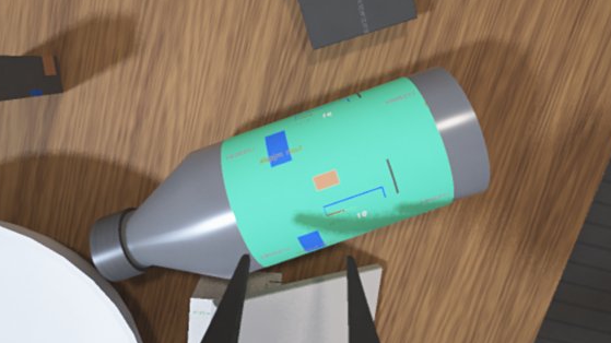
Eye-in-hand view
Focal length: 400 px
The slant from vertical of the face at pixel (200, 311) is 90°.
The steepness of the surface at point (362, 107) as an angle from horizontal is 61°.
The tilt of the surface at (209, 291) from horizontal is 90°.
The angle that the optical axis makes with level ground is 74°.
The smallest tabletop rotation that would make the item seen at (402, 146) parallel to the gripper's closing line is 19°.
